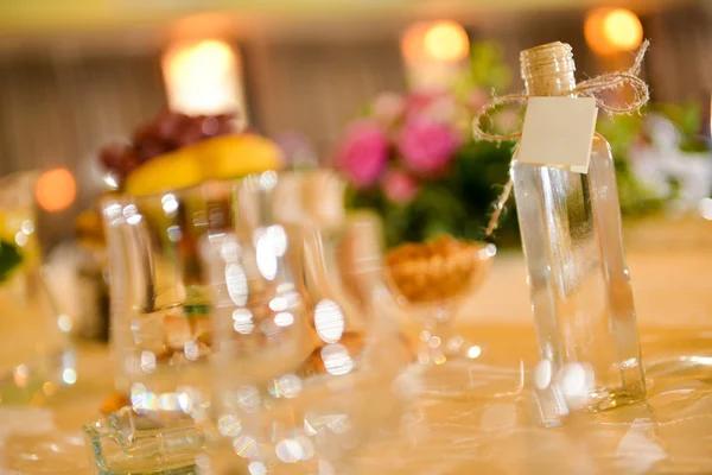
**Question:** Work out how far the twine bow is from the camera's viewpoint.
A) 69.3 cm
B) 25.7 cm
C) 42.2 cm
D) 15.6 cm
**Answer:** A

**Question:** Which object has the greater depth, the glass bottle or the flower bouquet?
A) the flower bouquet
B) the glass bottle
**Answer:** A

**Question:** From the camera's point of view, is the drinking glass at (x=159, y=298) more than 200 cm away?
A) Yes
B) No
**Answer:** B

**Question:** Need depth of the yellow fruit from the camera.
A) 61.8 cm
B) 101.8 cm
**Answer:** B

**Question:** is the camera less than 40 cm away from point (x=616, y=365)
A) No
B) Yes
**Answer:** A

